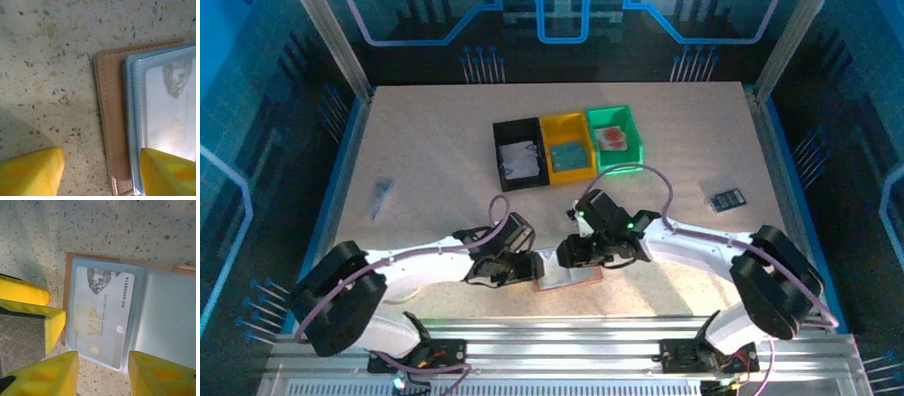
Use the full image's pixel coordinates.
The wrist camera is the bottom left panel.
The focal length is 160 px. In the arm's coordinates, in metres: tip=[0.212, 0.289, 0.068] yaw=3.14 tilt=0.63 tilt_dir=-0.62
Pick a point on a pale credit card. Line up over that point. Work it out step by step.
Pale credit card: at (100, 310)
Where the gripper would land: (131, 336)
Offset right in the image ≈ -0.028 m
Offset up in the image ≈ 0.020 m
Image right, in the arm's axes = (cos(yaw), sin(yaw)) = (cos(3.14), sin(3.14)) = (-1.000, 0.002)
Image up, in the arm's axes = (-sin(yaw), cos(yaw)) = (-0.002, -1.000)
Move = offset right × image right + offset up × image up = -0.028 × (-1.000, 0.002) + 0.020 × (-0.002, -1.000) = (0.028, -0.020) m
Goal = tip + move = (0.212, 0.289) + (0.028, -0.020) = (0.240, 0.269) m
Length of the move = √(0.028² + (-0.020)²) = 0.034 m
Lined up before the move (within 0.02 m)? 0.034 ≥ 0.02, so no
